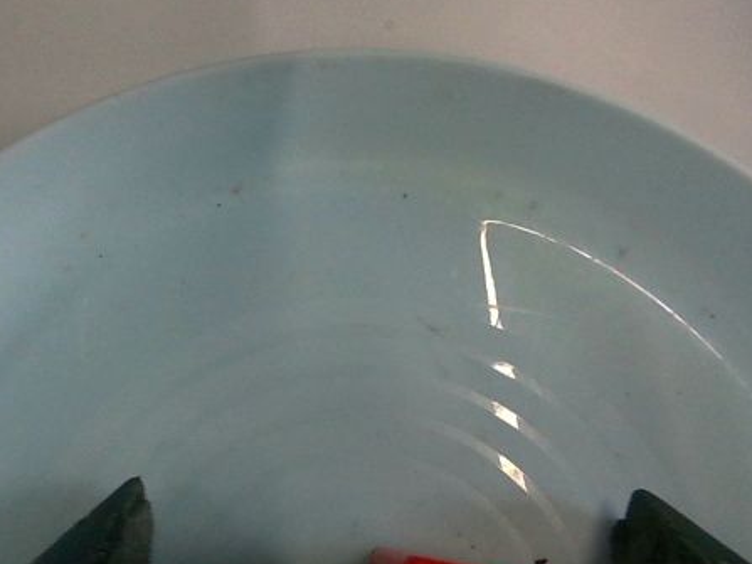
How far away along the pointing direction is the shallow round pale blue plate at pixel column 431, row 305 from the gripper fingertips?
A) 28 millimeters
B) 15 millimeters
A) 28 millimeters
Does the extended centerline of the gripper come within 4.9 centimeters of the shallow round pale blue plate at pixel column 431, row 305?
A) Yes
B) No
A) Yes
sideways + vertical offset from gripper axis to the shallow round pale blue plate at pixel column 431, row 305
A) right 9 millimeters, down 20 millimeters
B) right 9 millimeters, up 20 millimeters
B) right 9 millimeters, up 20 millimeters
